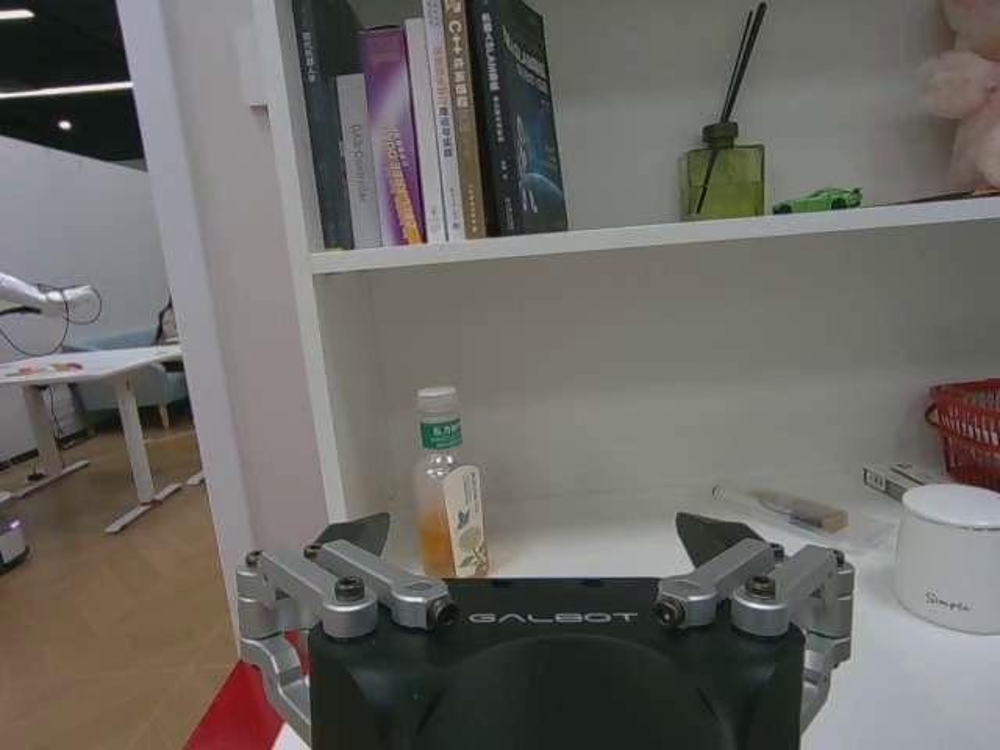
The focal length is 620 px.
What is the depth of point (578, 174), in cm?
76.4
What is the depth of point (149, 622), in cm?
205.9
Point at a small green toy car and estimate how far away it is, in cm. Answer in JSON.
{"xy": [832, 199], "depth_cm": 58.7}
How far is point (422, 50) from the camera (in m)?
0.57
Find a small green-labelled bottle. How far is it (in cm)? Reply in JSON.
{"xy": [735, 194], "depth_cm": 73.1}
